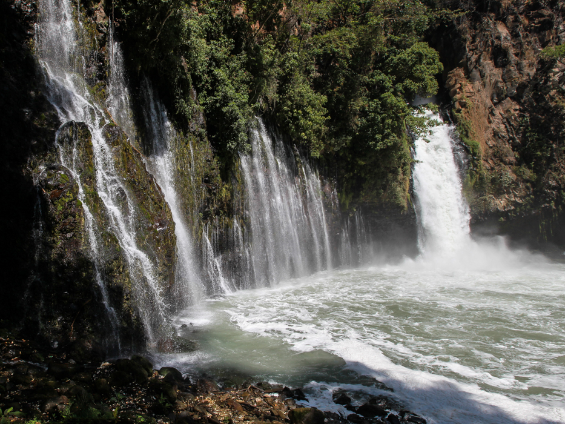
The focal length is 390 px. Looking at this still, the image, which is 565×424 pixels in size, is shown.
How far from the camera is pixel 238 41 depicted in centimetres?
1371

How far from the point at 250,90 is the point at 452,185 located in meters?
12.2

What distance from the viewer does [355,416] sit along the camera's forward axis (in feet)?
18.3

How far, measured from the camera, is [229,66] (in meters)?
12.6

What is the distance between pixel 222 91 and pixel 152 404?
30.6 ft

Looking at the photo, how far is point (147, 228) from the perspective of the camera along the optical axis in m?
8.20

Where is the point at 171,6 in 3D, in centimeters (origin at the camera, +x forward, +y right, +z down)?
(951, -277, -509)

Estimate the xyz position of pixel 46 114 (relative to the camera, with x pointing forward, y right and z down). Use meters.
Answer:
(7.59, -4.72, -1.94)

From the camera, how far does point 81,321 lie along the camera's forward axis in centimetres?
661

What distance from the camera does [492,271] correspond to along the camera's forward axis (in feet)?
59.1

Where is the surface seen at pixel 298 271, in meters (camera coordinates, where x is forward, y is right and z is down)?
(15.17, 0.61, 2.34)

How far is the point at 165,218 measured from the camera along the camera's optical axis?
8.69 m

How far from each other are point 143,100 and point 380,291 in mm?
9618

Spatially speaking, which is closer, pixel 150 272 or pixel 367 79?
pixel 150 272

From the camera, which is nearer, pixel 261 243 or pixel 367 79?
pixel 261 243

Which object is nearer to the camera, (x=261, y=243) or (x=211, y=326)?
(x=211, y=326)

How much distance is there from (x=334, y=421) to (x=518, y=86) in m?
22.7

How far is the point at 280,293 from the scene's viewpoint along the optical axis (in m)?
12.4

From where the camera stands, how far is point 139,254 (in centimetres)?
778

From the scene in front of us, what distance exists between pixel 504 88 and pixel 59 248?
23.1 meters

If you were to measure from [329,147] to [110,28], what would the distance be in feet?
30.8

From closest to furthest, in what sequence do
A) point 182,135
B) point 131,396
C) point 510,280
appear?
point 131,396 < point 182,135 < point 510,280

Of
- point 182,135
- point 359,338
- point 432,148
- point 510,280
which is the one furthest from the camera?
point 432,148
